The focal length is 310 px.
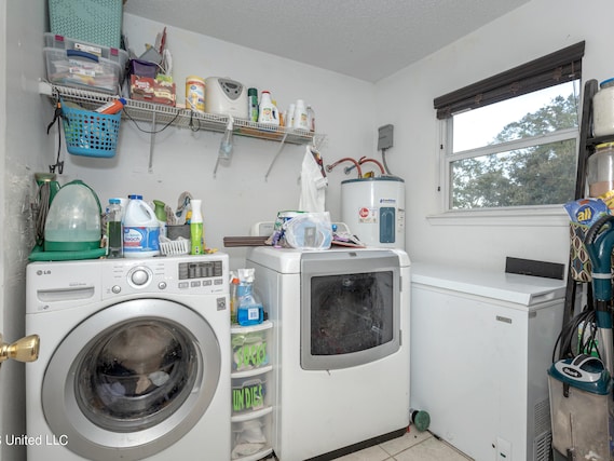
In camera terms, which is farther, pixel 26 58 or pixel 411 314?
pixel 411 314

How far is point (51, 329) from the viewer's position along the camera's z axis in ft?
3.69

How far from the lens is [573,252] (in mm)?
1312

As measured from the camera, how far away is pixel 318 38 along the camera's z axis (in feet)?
7.20

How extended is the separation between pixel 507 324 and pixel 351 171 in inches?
70.2

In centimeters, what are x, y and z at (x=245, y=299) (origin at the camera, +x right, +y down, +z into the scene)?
(-30, 34, 155)

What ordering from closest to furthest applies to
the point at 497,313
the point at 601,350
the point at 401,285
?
1. the point at 601,350
2. the point at 497,313
3. the point at 401,285

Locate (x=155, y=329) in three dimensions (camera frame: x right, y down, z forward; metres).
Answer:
(-0.65, 0.43, 1.38)

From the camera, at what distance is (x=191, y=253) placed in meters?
1.45

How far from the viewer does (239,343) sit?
151 centimetres

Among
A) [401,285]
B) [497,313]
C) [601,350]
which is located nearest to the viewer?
[601,350]

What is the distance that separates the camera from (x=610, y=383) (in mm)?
1042

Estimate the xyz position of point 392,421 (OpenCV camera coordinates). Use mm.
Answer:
(450, 1003, 1631)

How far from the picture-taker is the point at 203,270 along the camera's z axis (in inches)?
53.3

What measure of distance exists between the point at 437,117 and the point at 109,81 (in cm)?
210

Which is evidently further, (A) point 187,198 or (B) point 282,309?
(A) point 187,198

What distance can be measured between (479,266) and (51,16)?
2736 millimetres

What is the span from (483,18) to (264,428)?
8.91ft

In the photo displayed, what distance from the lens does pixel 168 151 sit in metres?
2.11

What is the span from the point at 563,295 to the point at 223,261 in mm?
1580

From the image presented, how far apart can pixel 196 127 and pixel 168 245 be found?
1059mm

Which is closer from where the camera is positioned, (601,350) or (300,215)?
(601,350)

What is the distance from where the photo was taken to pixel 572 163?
165cm
